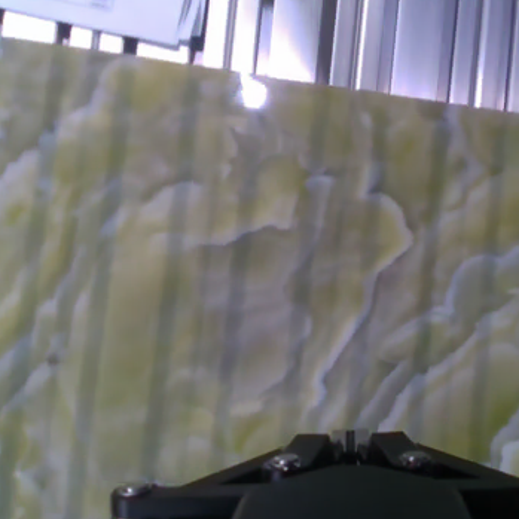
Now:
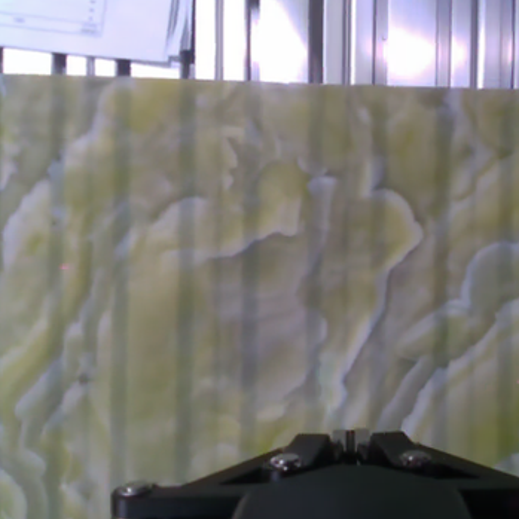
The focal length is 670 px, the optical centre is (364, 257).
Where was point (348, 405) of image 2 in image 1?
[326, 404]
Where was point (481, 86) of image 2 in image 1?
[478, 106]
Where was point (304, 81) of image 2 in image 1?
[310, 81]
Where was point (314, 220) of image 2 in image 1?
[309, 217]
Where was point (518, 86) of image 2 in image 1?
[512, 110]
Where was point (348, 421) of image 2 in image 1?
[325, 421]
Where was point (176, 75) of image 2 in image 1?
[183, 59]
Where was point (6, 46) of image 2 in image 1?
[8, 9]
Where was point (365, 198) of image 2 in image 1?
[360, 200]
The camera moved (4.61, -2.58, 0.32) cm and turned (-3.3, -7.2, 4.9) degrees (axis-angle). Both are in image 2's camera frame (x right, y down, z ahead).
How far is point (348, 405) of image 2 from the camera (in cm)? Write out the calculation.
Same point in image 1: (326, 404)
Lens distortion: small
Without the rotation = (326, 404) rotated by (3.3, 7.2, -4.9) degrees = (421, 363)
Shift in x = 421 − 348 = 73 px
Pixels from centre = 421 − 364 = 57 px
Depth = (focal length × move right − pixels from centre × move ahead) ÷ shift = (670 × 4.61 − 57 × 0.32) ÷ 73 = (3088.7 − 18.24) ÷ 73 = 3070.46 ÷ 73 = 42.1 cm
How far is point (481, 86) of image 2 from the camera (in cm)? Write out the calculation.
Same point in image 1: (478, 106)
Lens distortion: small
Without the rotation = (478, 106) rotated by (3.3, 7.2, -4.9) degrees = (554, 46)
Shift in x = 554 − 481 = 73 px
Pixels from centre = 554 − 364 = 190 px
Depth = (focal length × move right − pixels from centre × move ahead) ÷ shift = (670 × 4.61 − 190 × 0.32) ÷ 73 = (3088.7 − 60.8) ÷ 73 = 3027.9 ÷ 73 = 41.5 cm
